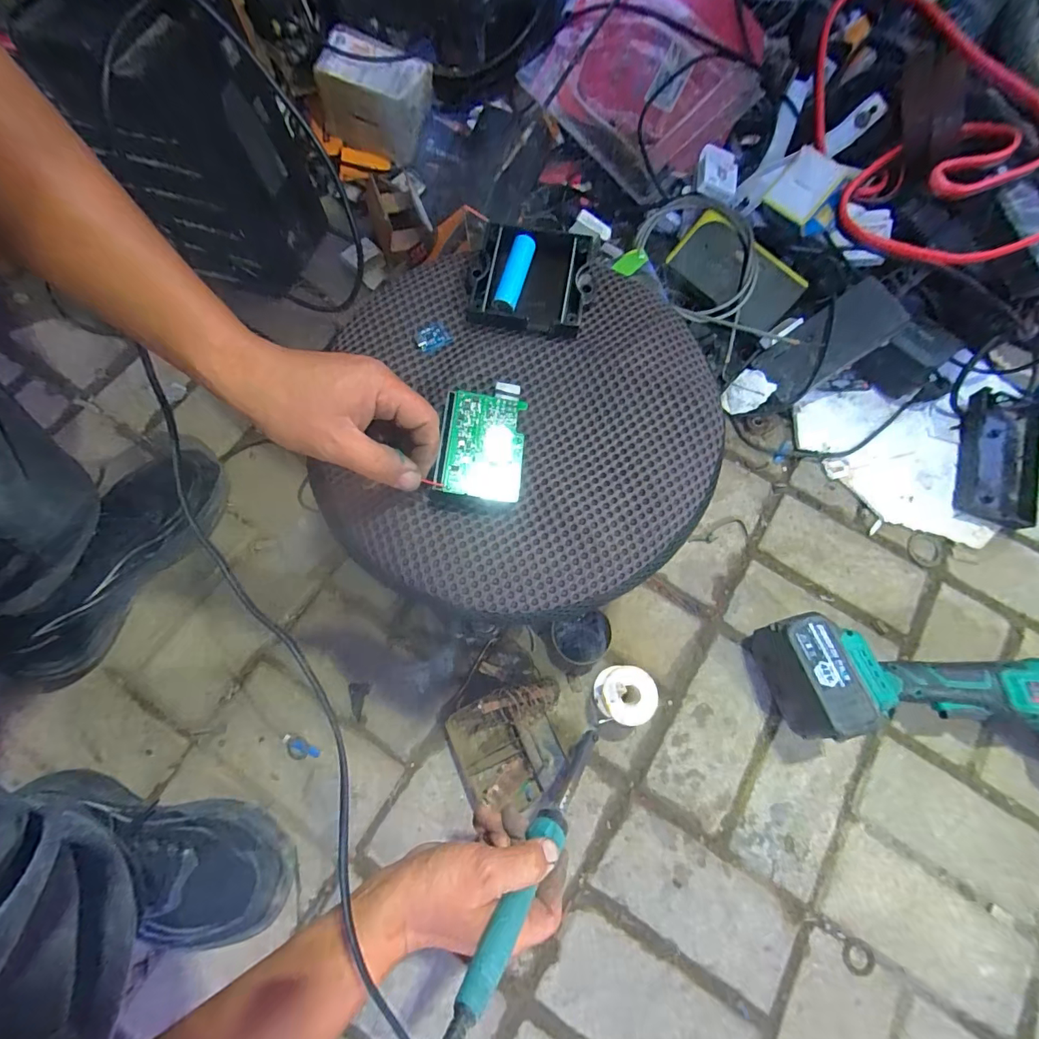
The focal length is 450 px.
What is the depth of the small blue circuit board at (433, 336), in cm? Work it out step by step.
Edge pixels: (416, 347), (448, 330)
True size ~ 2.9 cm
Size in pixels = sqrt((448 - 416)**2 + (347 - 330)**2) = 36 px
Depth = focal length * true size / size in pixels = 450 * 2.9 / 36 = 36.2 cm
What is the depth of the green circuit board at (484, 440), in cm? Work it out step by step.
Edge pixels: (483, 392), (483, 503)
True size ~ 7.8 cm
Size in pixels = 503 - 392 = 111 px
Depth = focal length * true size / size in pixels = 450 * 7.8 / 111 = 31.6 cm
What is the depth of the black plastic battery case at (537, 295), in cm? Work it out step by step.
Edge pixels: (468, 278), (591, 278)
True size ~ 10.1 cm
Size in pixels = 591 - 468 = 123 px
Depth = focal length * true size / size in pixels = 450 * 10.1 / 123 = 37.0 cm
